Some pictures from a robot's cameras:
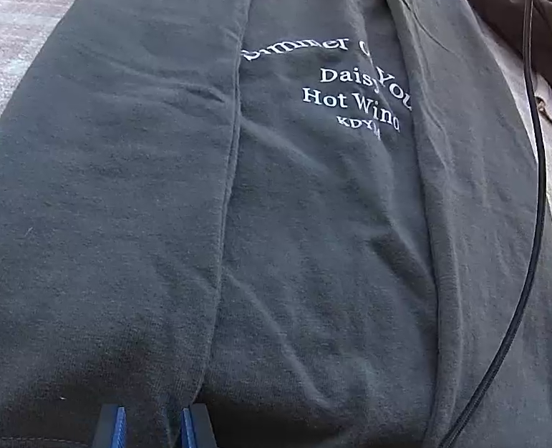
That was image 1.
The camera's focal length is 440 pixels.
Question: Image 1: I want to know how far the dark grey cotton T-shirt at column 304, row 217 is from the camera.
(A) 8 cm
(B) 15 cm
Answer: B

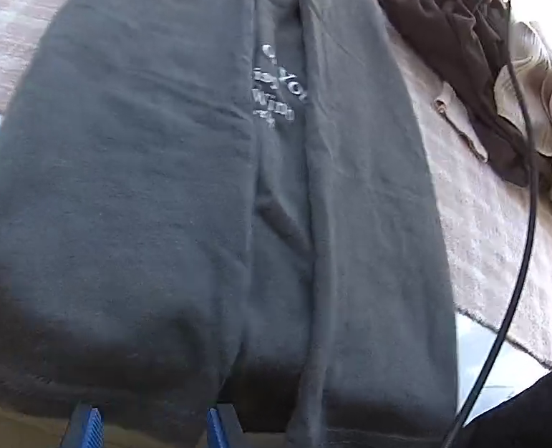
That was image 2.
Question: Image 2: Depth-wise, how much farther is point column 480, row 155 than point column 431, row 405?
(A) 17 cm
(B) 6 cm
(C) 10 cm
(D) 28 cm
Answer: A

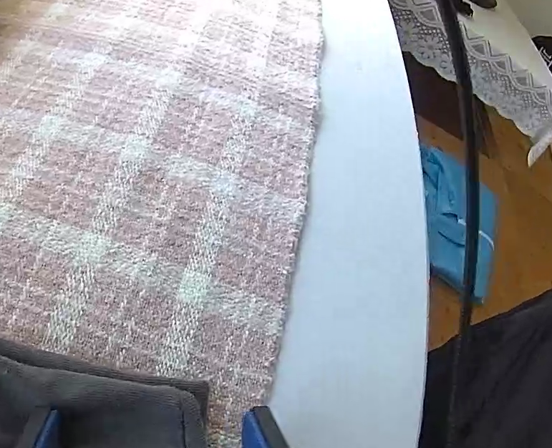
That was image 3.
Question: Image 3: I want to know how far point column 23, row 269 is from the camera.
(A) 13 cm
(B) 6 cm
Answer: A

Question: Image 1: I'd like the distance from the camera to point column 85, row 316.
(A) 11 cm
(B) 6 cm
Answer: A

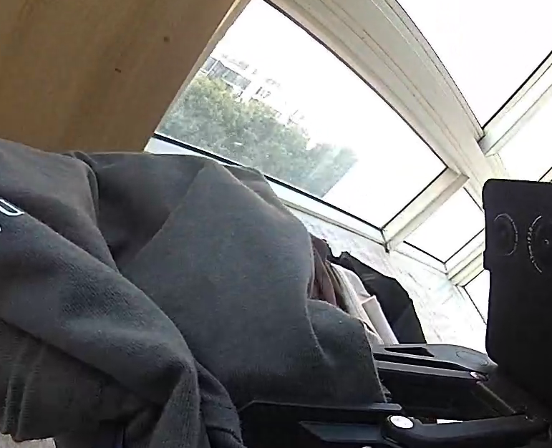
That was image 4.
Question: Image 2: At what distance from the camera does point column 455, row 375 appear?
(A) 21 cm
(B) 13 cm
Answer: A

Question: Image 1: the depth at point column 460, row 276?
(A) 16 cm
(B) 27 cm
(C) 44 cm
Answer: A

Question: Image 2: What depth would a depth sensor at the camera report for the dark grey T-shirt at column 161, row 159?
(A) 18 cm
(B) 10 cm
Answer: A

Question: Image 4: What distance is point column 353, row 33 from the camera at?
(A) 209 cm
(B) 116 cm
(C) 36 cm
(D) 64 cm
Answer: D

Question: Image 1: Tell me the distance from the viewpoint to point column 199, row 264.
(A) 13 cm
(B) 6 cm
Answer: A

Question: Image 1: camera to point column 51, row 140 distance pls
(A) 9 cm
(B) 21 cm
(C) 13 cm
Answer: C

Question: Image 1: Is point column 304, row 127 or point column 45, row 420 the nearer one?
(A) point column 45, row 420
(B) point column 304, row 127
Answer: A

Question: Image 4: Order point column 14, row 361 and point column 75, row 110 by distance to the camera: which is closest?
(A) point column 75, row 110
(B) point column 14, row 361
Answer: B

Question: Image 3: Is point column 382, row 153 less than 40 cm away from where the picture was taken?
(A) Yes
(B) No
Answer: A

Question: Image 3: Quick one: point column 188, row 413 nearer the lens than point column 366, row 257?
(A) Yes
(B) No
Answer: A

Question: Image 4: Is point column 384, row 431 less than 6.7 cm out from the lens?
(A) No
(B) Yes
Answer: A

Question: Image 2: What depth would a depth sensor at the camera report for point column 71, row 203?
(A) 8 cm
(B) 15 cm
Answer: B

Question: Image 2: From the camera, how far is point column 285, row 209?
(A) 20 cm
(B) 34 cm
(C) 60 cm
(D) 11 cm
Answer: A

